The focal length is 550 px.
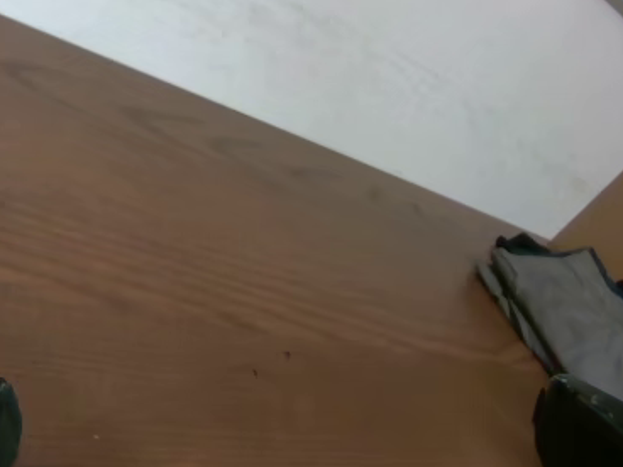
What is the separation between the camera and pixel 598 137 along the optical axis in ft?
3.036

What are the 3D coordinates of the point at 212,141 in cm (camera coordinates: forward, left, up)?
(55.9, 10.3, 9.5)

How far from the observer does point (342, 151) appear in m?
0.758

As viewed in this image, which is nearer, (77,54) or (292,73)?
(77,54)

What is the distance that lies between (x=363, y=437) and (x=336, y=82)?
445 millimetres

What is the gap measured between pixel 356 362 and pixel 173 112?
0.312 meters

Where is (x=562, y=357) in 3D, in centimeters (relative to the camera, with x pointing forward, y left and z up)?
(60.5, -26.7, -13.2)

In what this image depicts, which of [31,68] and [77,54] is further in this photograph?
[77,54]

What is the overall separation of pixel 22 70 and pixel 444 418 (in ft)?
1.473

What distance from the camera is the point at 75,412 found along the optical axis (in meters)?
0.259

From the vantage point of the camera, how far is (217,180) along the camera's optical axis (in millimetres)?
506

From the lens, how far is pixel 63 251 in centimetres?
32.8

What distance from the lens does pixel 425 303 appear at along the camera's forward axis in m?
0.573

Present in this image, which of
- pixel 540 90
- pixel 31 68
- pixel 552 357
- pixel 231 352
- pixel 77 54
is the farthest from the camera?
pixel 540 90

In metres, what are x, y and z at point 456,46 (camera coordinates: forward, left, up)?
(0.699, -0.182, 0.237)

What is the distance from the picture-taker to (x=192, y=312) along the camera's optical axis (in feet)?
1.172

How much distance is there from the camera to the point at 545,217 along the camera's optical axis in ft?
3.416

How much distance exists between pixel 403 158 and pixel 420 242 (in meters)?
0.165

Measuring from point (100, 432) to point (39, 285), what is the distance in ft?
0.305

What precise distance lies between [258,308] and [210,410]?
0.105 m

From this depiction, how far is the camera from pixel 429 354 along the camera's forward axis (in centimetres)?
50.1

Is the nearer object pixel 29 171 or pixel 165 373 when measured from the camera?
pixel 165 373

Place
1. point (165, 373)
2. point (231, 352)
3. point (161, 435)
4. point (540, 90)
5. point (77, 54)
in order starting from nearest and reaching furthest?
point (161, 435) → point (165, 373) → point (231, 352) → point (77, 54) → point (540, 90)
